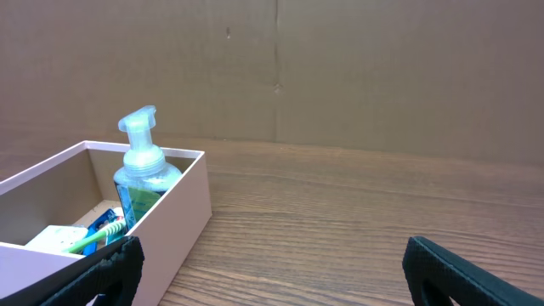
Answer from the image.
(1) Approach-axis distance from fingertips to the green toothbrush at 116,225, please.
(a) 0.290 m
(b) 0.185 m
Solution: b
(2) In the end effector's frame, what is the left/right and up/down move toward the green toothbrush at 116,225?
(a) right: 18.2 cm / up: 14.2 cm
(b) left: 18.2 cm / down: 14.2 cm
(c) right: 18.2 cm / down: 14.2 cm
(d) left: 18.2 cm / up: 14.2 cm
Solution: b
